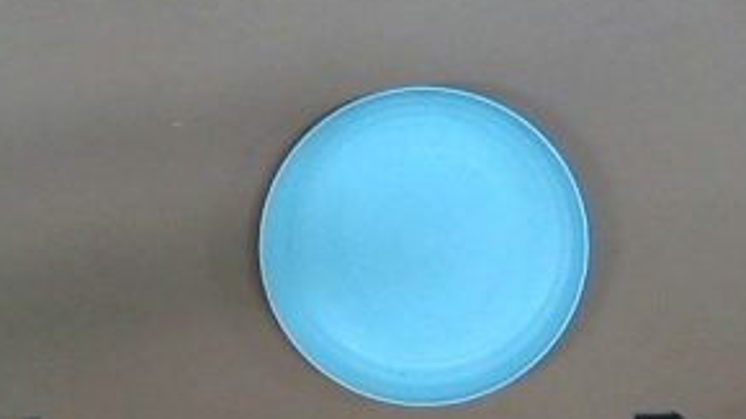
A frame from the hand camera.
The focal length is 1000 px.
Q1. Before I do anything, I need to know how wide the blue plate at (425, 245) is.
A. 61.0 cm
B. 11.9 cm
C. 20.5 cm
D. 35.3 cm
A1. C

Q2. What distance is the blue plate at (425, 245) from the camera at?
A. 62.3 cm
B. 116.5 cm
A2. A

